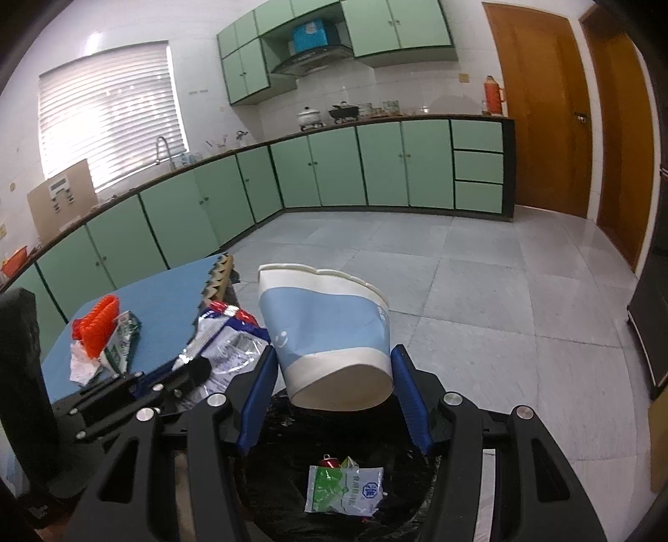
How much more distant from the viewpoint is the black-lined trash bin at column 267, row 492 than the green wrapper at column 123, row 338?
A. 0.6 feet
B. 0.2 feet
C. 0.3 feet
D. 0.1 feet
B.
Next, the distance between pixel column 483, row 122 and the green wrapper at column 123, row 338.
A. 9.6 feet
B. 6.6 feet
B.
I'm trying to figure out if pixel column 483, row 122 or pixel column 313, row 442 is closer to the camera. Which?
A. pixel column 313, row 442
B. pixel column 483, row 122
A.
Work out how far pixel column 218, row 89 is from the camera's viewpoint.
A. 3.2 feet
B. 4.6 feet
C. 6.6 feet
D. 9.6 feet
C.
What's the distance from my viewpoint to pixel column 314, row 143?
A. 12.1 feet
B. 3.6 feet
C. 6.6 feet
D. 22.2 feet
C.
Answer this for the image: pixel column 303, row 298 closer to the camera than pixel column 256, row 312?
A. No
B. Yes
B.
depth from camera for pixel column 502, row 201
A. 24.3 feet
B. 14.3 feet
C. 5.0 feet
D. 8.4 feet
C.
